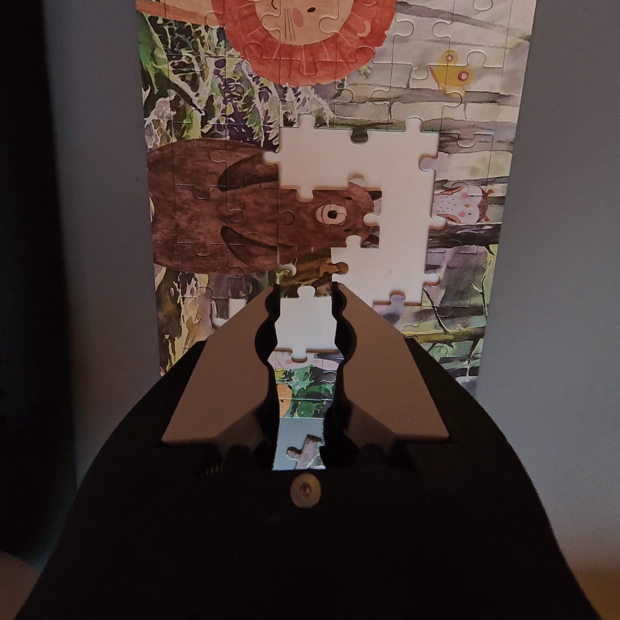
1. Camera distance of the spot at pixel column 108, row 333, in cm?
17.3 centimeters.
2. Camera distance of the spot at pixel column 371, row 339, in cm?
9.5 centimeters.
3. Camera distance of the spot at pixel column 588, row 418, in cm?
18.3 centimeters.
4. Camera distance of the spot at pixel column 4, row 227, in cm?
14.3 centimeters.
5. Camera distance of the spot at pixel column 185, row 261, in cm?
16.5 centimeters.
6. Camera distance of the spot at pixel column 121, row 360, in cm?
17.6 centimeters.
